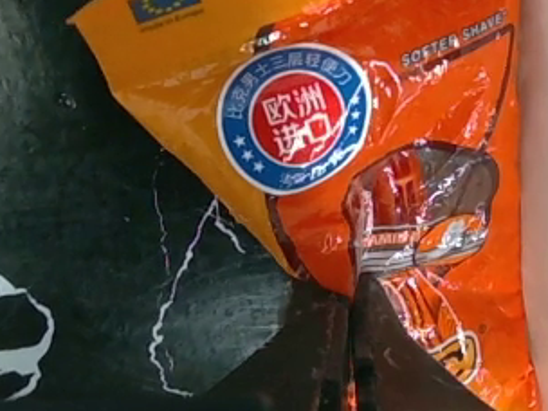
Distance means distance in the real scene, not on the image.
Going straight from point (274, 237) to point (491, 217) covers 0.045 meters.
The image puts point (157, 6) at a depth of 0.105 meters.
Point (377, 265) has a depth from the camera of 0.131 meters.
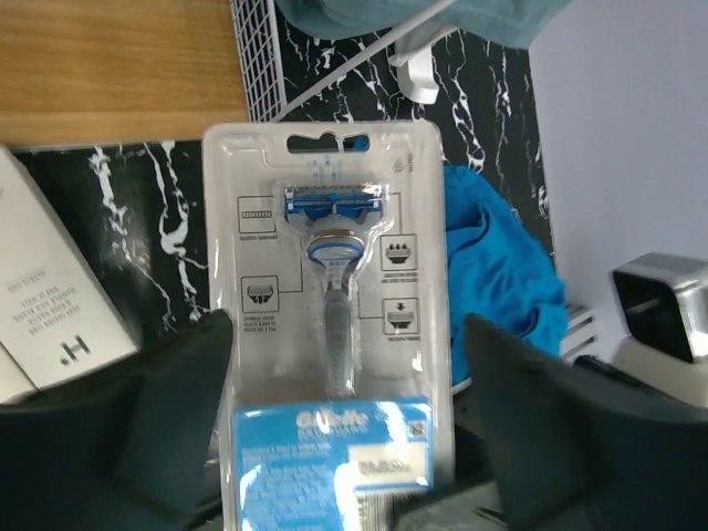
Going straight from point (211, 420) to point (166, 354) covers 0.036 meters.
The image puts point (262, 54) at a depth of 0.288 meters.
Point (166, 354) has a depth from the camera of 0.101 meters.
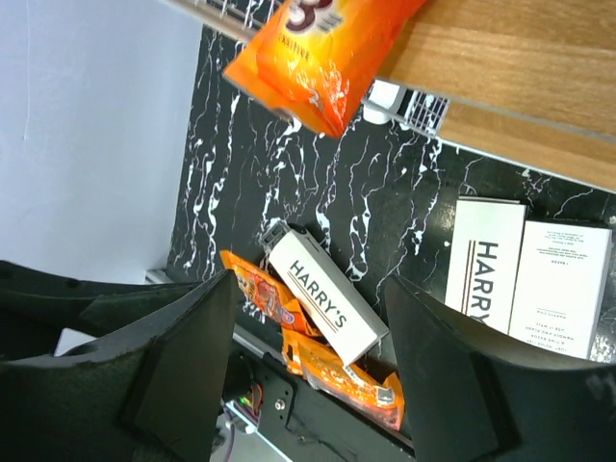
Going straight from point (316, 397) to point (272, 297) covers 0.143 meters.
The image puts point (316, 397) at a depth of 0.497 meters.
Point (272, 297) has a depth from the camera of 0.503 meters.
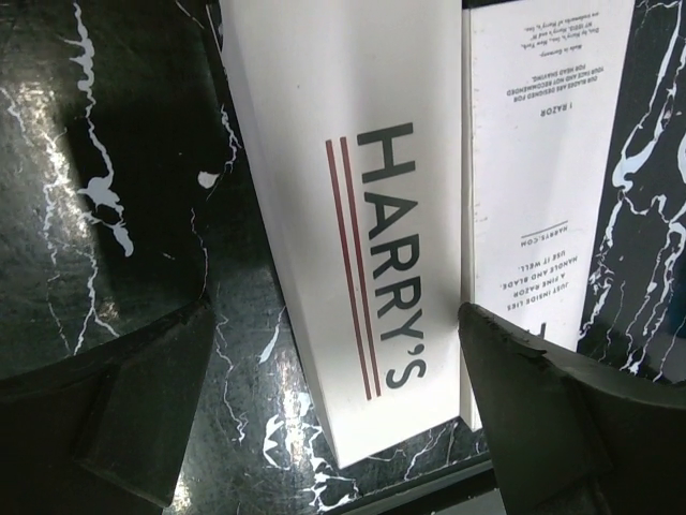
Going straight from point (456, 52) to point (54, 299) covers 0.141 meters.
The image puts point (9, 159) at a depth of 0.113 meters.
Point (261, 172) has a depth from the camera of 0.110 meters.
